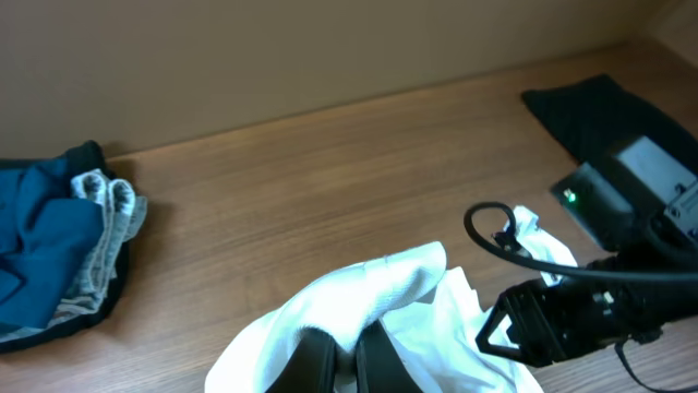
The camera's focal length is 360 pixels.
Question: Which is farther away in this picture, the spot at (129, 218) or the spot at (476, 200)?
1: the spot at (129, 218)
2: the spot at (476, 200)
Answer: 2

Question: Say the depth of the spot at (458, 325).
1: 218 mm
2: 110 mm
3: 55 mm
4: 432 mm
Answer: 4

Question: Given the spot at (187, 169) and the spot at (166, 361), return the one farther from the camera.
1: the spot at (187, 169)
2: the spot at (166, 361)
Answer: 1

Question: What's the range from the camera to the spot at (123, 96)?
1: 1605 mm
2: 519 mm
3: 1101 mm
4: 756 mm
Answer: 2

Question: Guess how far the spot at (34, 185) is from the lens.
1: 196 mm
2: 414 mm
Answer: 2

